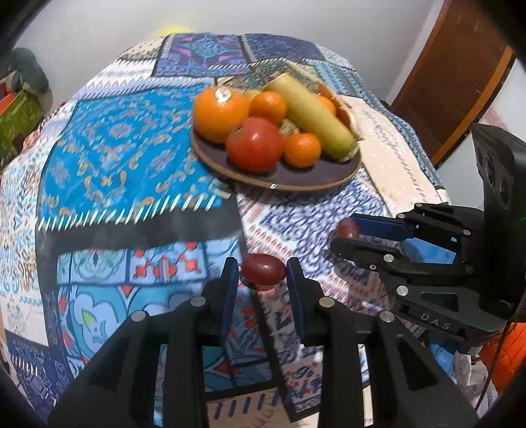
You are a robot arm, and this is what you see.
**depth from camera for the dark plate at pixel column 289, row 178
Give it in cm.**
Around 18.3 cm

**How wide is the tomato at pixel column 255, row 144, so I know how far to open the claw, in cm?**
Around 4.6 cm

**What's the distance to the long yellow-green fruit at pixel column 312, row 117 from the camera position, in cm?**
Around 17.7 cm

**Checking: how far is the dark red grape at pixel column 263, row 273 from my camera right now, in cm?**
Around 11.4 cm

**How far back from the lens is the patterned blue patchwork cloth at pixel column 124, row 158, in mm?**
Around 168 mm

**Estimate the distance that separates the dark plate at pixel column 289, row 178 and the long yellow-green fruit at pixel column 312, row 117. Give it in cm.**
Around 6.5 cm

